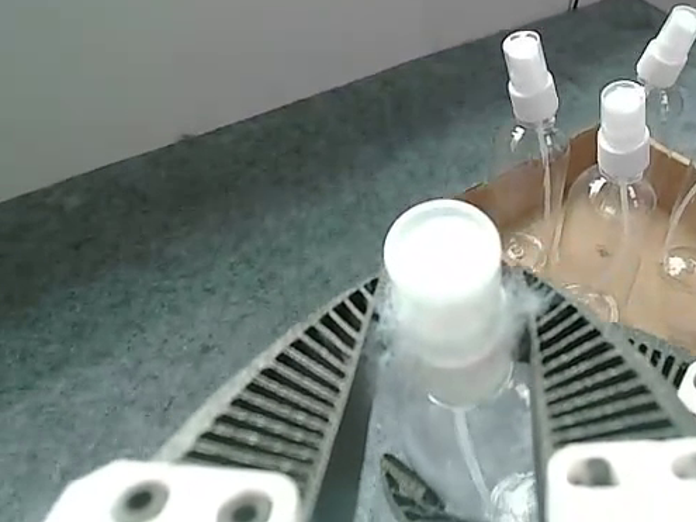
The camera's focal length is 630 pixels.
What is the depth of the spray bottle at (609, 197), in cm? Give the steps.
Real span: about 3.9 cm
Edges: (571, 187), (652, 210)
Span in pixels = sqrt((652 - 571)^2 + (210 - 187)^2) = 84 px
Depth = focal length * real span / span in pixels = 630 * 3.9 / 84 = 29.2 cm
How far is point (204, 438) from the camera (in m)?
0.08
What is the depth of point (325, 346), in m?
0.10
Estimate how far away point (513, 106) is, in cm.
31.7
